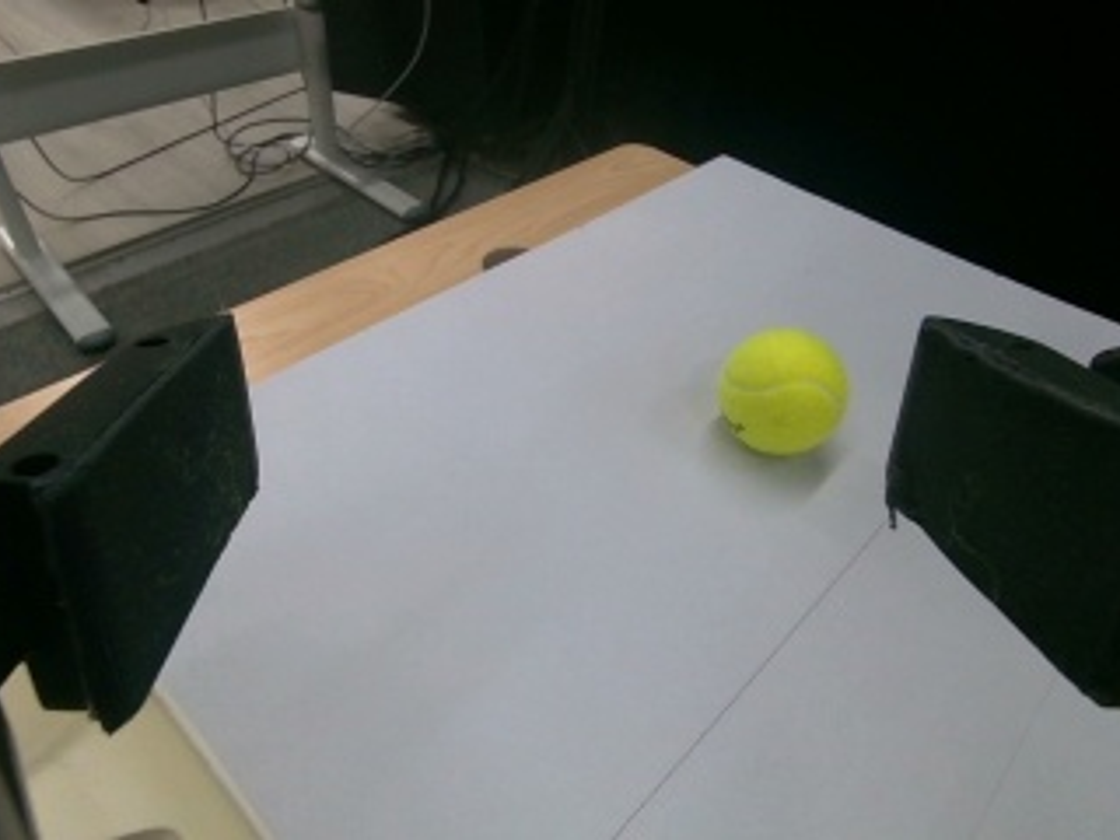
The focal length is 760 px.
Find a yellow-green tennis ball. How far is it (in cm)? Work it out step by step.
Location: (785, 383)
Edges: (719, 392), (845, 392)
Size in pixels = 845 - 719 = 126 px
True size ≈ 6.2 cm
Depth = focal length * true size / size in pixels = 760 * 6.2 / 126 = 37.4 cm
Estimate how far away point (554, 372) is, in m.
0.458
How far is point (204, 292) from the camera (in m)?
1.658
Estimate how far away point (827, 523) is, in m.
0.386
